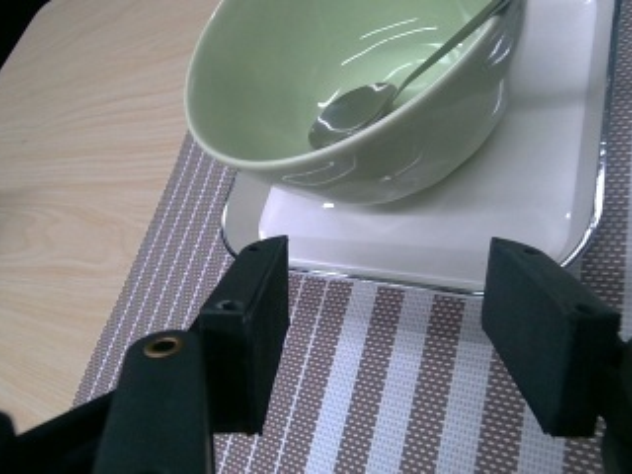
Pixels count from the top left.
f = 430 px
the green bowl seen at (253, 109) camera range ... 17.6 cm
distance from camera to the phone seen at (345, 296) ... not in view
